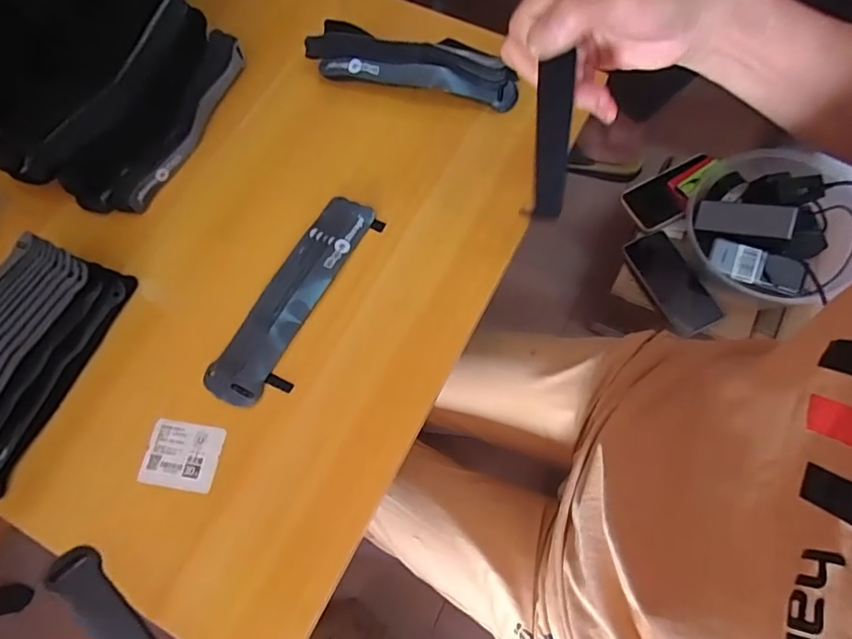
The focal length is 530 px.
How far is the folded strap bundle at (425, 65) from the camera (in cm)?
50.8
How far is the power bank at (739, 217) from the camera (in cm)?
73.7
